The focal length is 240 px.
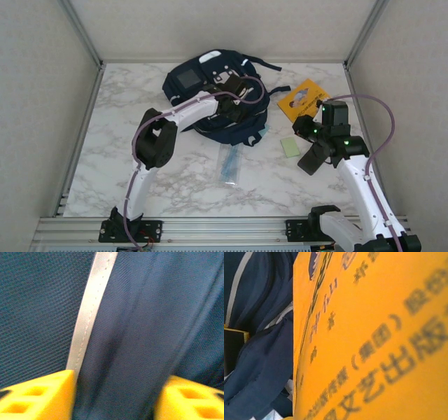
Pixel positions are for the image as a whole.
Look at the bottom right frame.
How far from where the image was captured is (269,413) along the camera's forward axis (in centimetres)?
32.9

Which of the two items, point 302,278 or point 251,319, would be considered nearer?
point 302,278

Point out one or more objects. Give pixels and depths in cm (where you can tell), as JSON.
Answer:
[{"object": "book", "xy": [402, 331]}, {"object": "bag", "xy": [236, 272], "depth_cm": 34.7}]

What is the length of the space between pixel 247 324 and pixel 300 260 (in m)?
0.165

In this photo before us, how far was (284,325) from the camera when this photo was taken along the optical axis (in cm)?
26.6

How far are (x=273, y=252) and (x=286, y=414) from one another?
215mm

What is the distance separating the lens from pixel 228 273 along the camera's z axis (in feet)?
1.174

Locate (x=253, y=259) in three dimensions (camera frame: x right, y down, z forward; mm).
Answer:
(-117, -108, 323)

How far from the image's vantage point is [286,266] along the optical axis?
294mm

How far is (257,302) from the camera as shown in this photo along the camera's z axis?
292 mm

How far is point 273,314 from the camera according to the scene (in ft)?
0.937

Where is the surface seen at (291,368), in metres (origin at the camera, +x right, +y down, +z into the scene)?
(-0.050, 0.036, 0.261)

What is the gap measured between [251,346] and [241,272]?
139 millimetres

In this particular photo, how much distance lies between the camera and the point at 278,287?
0.972 ft

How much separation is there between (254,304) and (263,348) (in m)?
0.069

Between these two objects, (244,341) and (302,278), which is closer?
(302,278)

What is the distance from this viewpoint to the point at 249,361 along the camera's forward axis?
258mm
